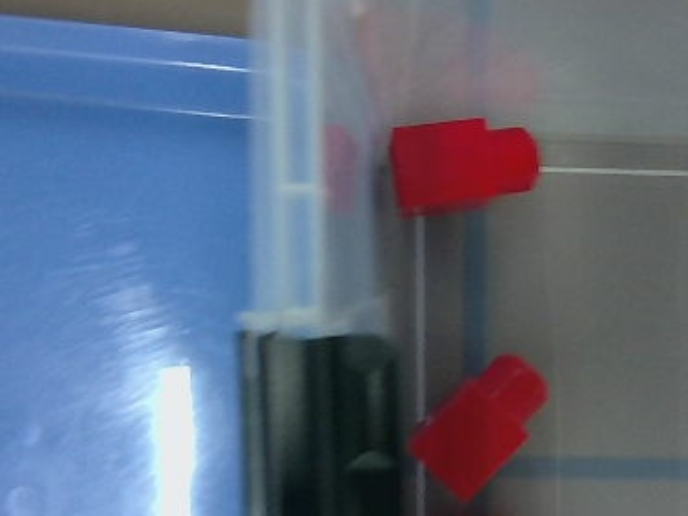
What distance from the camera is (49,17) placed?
368 mm

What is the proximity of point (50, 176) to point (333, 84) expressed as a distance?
0.169 meters

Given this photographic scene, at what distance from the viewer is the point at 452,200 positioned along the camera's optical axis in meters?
0.316

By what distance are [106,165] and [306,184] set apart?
0.538 ft

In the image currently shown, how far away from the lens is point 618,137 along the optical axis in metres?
0.332

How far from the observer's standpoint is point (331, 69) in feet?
0.749

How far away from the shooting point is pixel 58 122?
0.357 meters

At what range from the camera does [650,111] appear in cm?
31.7

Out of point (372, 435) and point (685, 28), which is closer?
point (372, 435)

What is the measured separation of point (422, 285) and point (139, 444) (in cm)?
13.1

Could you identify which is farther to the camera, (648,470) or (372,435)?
(648,470)

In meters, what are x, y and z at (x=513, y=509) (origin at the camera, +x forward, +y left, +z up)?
(0.331, -0.067, -0.100)

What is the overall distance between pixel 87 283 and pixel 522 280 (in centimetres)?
17.3

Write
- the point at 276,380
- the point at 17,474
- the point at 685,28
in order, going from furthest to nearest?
1. the point at 17,474
2. the point at 685,28
3. the point at 276,380

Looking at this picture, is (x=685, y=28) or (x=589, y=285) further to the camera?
(x=589, y=285)

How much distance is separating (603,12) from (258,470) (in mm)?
166

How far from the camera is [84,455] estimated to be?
1.154 ft

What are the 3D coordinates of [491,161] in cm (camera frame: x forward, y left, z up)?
(31.6, -5.4, 3.5)

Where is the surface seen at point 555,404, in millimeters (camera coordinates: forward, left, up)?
(332, -84, -58)

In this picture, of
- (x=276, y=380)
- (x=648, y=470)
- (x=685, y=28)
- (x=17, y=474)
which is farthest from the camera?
(x=17, y=474)

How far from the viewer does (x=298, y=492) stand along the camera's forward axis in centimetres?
21.5

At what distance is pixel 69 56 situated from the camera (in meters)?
0.364

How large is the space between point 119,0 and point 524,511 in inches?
10.43
